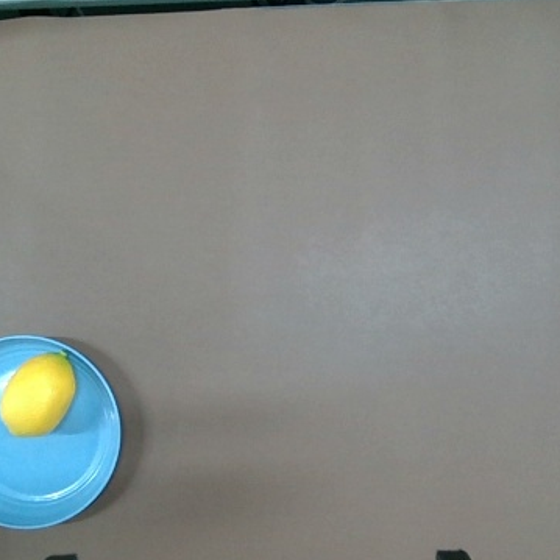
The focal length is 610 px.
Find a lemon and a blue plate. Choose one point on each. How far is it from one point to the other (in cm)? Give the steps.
Lemon: at (38, 396), depth ≈ 57.5 cm
Blue plate: at (17, 482), depth ≈ 63.1 cm
Gap across the image ≈ 10.6 cm
Depth gap = 63.1 − 57.5 = 5.6 cm
Total distance = √(gap across the image² + depth gap²) = √(10.6² + 5.6²) = 12.0 cm
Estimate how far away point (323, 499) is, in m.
0.633
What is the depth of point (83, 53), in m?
0.639
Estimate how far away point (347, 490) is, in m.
0.633
